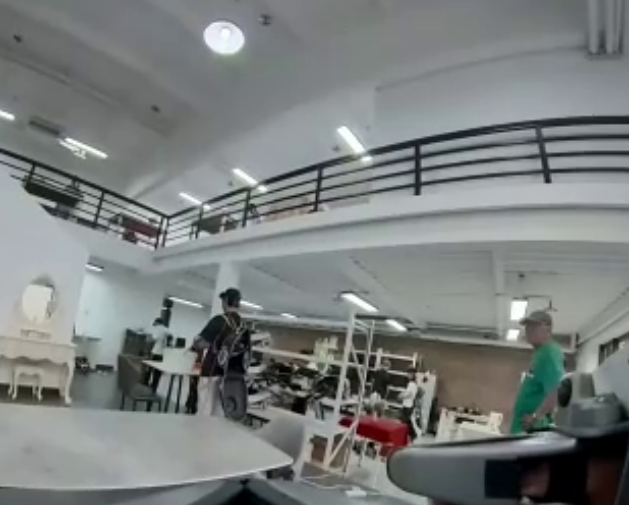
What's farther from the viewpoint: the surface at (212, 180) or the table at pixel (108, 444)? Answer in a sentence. Out of the surface at (212, 180) and the table at pixel (108, 444), the one further from the camera is the surface at (212, 180).
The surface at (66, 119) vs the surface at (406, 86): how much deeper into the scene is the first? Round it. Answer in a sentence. The distance from the camera to the surface at (66, 119) exceeds that to the surface at (406, 86) by 1.2 m.
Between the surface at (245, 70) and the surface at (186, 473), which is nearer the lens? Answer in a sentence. The nearer to the camera, of the surface at (186, 473) and the surface at (245, 70), is the surface at (186, 473).
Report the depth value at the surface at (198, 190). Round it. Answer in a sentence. The surface at (198, 190) lies at roughly 8.6 m from the camera.
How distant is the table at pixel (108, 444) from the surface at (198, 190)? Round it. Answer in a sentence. The surface at (198, 190) and the table at pixel (108, 444) sit about 8.7 m from each other.
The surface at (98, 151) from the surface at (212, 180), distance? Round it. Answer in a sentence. The Euclidean distance from the surface at (98, 151) to the surface at (212, 180) measures 3.2 m.
